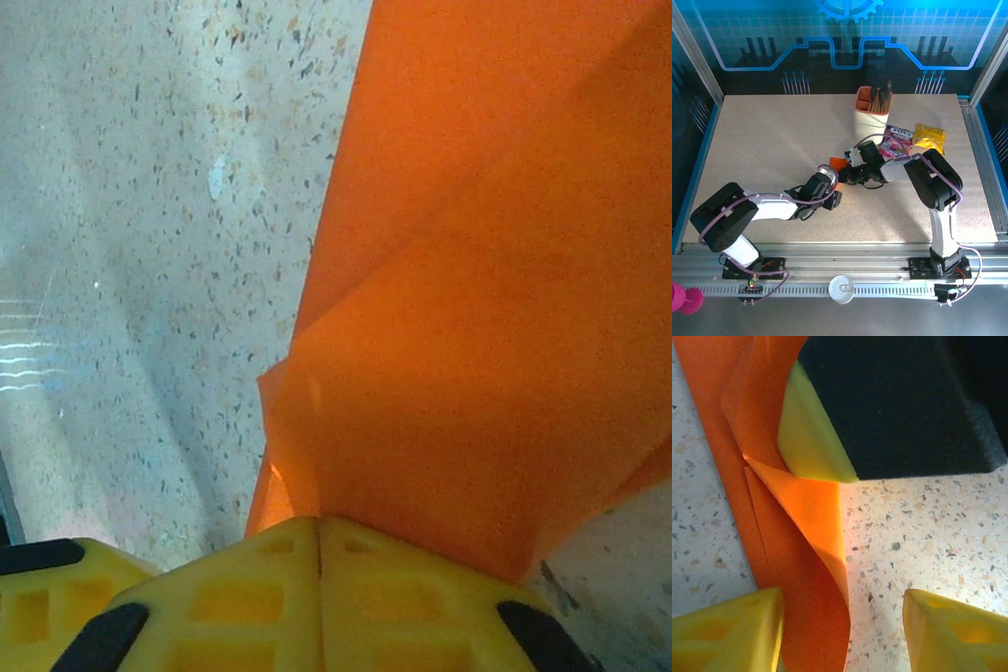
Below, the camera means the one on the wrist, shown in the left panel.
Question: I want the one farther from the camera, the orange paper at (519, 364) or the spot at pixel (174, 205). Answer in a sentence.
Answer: Of the pair the orange paper at (519, 364) and the spot at pixel (174, 205), the one farther out is the spot at pixel (174, 205).

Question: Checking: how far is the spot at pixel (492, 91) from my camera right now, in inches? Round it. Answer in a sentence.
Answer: The spot at pixel (492, 91) lies at roughly 3 inches from the camera.

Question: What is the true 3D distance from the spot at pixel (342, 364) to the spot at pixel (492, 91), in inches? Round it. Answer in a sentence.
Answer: The distance from the spot at pixel (342, 364) to the spot at pixel (492, 91) is 2 inches.

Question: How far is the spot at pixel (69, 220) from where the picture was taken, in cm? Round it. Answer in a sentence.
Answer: The spot at pixel (69, 220) appears at a camera distance of 24 centimeters.

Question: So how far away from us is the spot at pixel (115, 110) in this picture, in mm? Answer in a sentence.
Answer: From the lens, the spot at pixel (115, 110) is about 189 millimeters away.

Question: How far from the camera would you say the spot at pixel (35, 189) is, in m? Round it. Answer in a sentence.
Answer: In camera coordinates, the spot at pixel (35, 189) has a depth of 0.29 meters.

